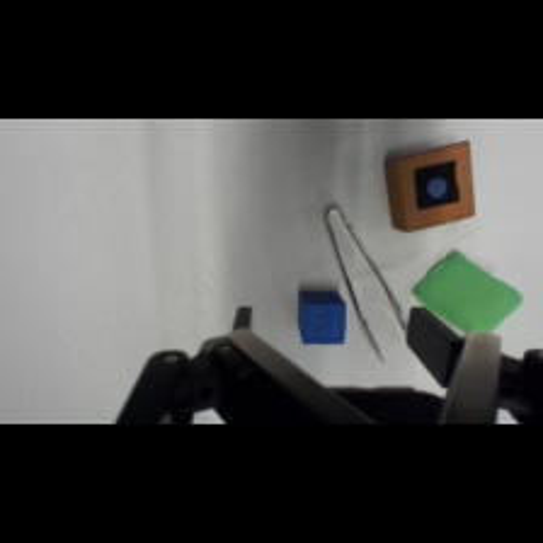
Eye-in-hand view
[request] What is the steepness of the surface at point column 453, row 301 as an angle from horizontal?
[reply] 29 degrees
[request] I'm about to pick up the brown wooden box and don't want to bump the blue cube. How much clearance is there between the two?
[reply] 11.3 centimetres
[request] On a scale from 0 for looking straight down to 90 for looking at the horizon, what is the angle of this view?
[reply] 13 degrees
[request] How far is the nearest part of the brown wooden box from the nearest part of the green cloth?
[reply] 5.6 centimetres
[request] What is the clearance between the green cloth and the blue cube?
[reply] 11.3 centimetres
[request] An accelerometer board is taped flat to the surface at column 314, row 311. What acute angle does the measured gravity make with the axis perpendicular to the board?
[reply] 1 degree
